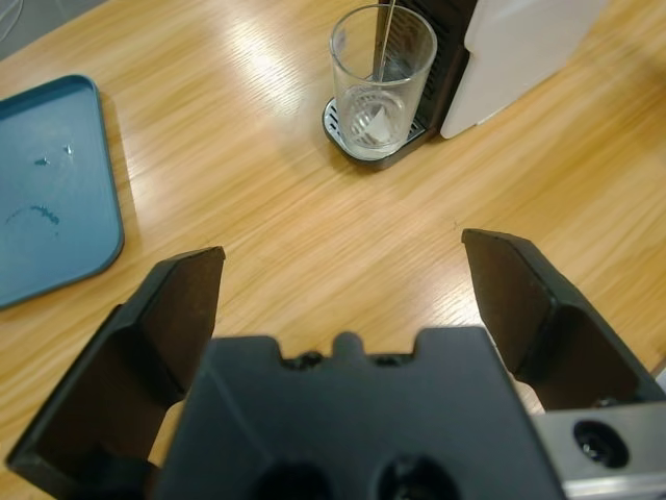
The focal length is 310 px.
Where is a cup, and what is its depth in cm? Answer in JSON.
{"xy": [382, 49], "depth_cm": 25.9}
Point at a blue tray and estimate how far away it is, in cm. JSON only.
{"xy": [60, 226], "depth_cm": 28.9}
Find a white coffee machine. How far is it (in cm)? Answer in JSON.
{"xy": [501, 47], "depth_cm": 22.3}
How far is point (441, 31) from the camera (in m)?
0.211
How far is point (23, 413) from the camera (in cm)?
24.7
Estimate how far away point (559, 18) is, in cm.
23.5
